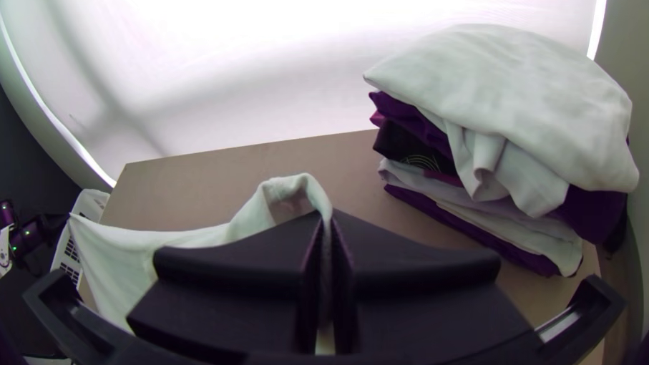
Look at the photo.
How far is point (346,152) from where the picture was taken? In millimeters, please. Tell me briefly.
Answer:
From the lens, point (346,152) is about 450 millimeters away.
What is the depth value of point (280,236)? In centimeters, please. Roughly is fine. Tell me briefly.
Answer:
The depth of point (280,236) is 7 centimeters.
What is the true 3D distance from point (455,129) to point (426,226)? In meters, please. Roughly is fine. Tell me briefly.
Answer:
distance from point (455,129) to point (426,226) is roughly 0.18 meters
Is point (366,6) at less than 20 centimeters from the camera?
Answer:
nope
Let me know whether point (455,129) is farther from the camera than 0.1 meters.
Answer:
yep
